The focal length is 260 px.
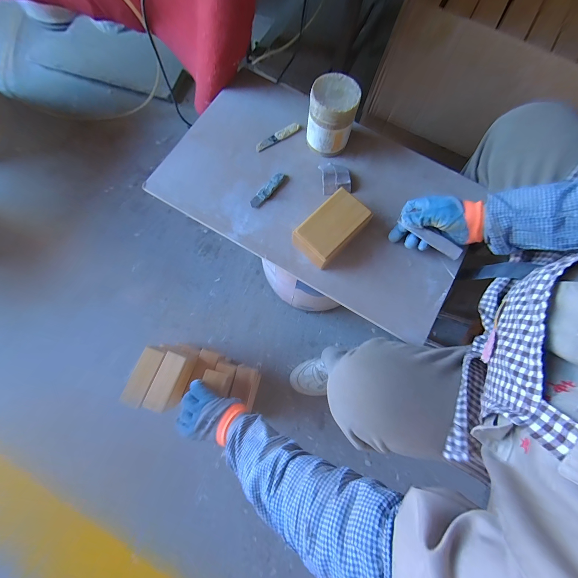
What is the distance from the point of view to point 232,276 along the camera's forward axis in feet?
2.820

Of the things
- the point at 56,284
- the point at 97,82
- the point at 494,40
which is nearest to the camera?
the point at 494,40

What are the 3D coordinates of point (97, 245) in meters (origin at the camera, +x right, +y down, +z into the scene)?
(-0.665, -0.152, 0.898)

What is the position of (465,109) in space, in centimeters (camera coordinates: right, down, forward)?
(38.3, -39.1, 56.2)

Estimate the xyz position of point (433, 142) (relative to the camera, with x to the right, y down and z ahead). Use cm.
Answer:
(35.6, -36.0, 63.8)

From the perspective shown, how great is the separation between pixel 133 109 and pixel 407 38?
1.010m

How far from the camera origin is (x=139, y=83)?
1019 millimetres

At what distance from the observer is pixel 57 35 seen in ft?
3.561

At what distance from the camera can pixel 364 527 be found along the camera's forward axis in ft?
0.786

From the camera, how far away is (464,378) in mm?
345

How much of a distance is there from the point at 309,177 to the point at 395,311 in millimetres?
308

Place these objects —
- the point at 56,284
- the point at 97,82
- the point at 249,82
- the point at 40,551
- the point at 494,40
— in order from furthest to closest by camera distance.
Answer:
the point at 97,82
the point at 56,284
the point at 40,551
the point at 249,82
the point at 494,40

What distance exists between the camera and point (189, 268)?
86.4cm

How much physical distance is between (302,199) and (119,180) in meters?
0.808

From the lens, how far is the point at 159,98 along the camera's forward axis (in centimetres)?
100.8

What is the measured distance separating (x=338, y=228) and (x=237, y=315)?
0.504 metres

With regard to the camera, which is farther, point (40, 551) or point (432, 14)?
point (40, 551)

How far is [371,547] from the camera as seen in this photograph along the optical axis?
22.7cm

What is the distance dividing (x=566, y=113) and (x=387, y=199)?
305 millimetres

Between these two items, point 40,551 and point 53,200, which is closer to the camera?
point 40,551

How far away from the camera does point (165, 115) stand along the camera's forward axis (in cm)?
101.0

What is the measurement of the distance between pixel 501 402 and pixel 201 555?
0.872 metres
